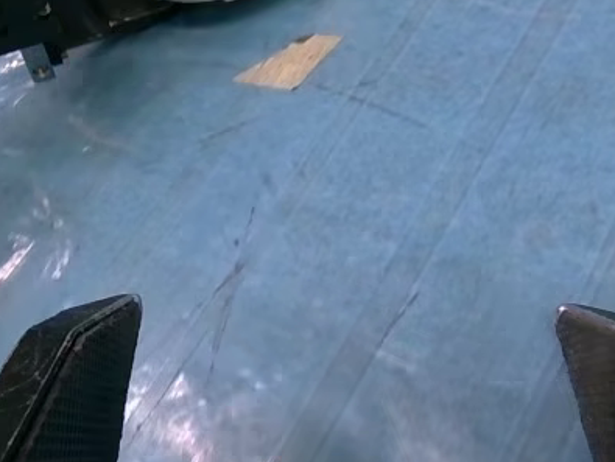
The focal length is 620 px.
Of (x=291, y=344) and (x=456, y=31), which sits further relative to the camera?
(x=456, y=31)

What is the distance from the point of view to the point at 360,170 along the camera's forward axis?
6.16 inches

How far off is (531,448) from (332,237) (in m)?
0.065

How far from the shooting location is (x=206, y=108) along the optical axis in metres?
0.200

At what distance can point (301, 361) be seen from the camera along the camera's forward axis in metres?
0.134

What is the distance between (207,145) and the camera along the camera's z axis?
0.188 meters

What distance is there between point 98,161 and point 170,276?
66mm

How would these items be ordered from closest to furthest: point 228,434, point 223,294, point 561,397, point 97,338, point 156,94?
point 97,338 → point 561,397 → point 228,434 → point 223,294 → point 156,94

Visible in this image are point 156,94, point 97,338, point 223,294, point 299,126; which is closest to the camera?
point 97,338

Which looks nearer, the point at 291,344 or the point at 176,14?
the point at 291,344

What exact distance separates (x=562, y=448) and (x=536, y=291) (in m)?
0.030

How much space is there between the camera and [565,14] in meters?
0.159

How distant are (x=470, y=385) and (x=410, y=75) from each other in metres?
0.088

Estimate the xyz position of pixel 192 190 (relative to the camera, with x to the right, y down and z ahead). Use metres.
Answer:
(-0.034, -0.011, 0.180)

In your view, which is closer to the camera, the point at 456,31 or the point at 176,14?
the point at 456,31

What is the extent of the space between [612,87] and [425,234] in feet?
0.172

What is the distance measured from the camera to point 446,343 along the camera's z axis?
12.2cm

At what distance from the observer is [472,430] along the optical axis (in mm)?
111

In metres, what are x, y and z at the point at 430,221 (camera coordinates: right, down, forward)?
(0.027, -0.002, 0.139)

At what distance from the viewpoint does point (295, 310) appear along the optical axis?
142mm

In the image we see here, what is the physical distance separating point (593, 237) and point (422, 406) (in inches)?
1.84

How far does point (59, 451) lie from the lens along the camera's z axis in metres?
0.067

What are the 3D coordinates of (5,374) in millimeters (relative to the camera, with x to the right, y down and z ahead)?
(-35, 17, 69)
